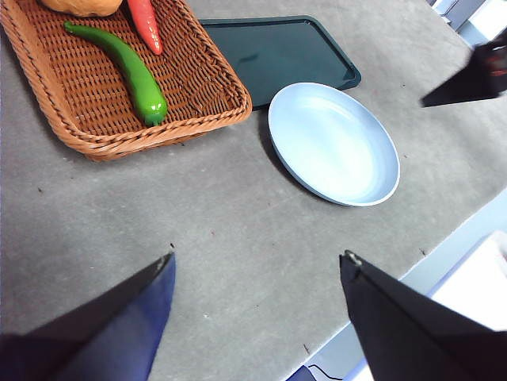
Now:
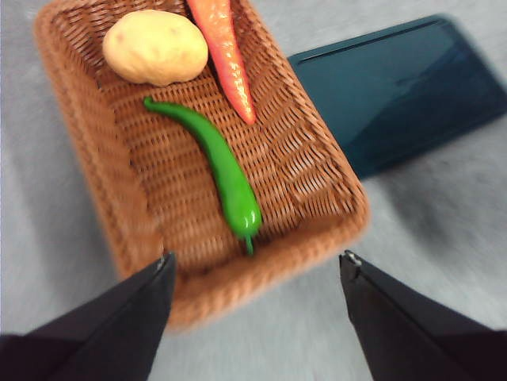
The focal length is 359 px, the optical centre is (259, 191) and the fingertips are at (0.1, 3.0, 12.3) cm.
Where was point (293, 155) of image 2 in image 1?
[193, 74]
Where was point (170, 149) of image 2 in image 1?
[87, 62]
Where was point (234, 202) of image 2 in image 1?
[143, 92]
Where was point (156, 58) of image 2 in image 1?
out of view
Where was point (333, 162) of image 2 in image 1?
[225, 72]
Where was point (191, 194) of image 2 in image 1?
[104, 94]
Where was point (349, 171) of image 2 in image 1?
[237, 79]
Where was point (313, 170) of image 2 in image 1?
[209, 82]
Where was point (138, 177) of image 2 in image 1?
[57, 77]
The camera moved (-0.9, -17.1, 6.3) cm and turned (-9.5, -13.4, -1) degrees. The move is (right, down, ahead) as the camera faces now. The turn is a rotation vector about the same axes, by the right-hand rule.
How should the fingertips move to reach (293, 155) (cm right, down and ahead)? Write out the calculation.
Match in image 1: (193, 74)
Lens distortion: small
With the camera's turn undone = (193, 74) rotated by (9.5, 13.4, 1) degrees = (279, 5)
Disparity in y = 5 - 155 = -150 px
Pixels from centre = 5 - 191 = -186 px
Depth = (focal length · move down - pixels from centre · move ahead) / disparity = (359 · (-17.1) - (-186) · 6.3) / (-150) = (-6138.9 - (-1171.8)) / (-150) = -4967.1 / (-150) = 33.1 cm
Right of the camera = (x - centre x) · depth / focal length = (293 - 259) · 33.1 / 359 = 3.1 cm
Down from the camera = (y - centre y) · depth / focal length = (155 - 191) · 33.1 / 359 = -3.3 cm
Offset = (right, down, depth) - fingertips = (3.1, -3.3, 33.1) - (0.1, 3.0, 12.3) = (3.0, -6.3, 20.8) cm
Between the fingers? no
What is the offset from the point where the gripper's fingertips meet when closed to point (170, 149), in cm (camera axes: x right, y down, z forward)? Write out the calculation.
Match in image 1: (87, 62)
Lens distortion: small
With the camera's turn undone = (87, 62) rotated by (9.5, 13.4, 1) degrees = (176, 1)
Disparity in y = 1 - 149 = -148 px
Pixels from centre = 1 - 191 = -190 px
Depth = (focal length · move down - pixels from centre · move ahead) / disparity = (359 · (-17.1) - (-190) · 6.3) / (-148) = (-6138.9 - (-1197)) / (-148) = -4941.9 / (-148) = 33.4 cm
Right of the camera = (x - centre x) · depth / focal length = (170 - 259) · 33.4 / 359 = -8.3 cm
Down from the camera = (y - centre y) · depth / focal length = (149 - 191) · 33.4 / 359 = -3.9 cm
Offset = (right, down, depth) - fingertips = (-8.3, -3.9, 33.4) - (0.1, 3.0, 12.3) = (-8.4, -6.9, 21.1) cm
Between the fingers? no
